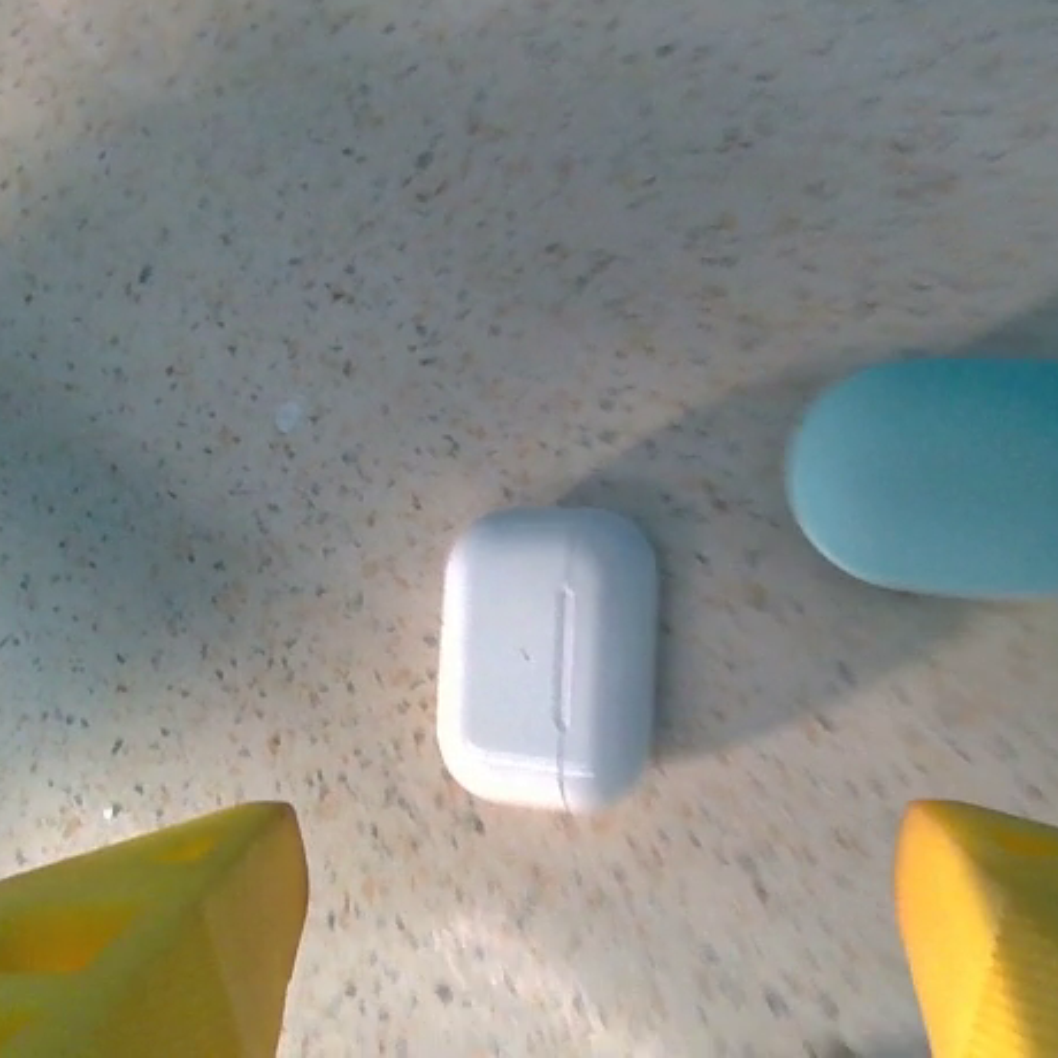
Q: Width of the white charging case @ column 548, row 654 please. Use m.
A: around 0.043 meters
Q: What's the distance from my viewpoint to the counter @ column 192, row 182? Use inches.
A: around 9.5 inches
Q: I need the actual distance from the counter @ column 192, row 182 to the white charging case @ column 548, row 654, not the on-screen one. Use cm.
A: around 16.8 centimeters
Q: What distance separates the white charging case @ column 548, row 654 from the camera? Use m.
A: around 0.172 meters
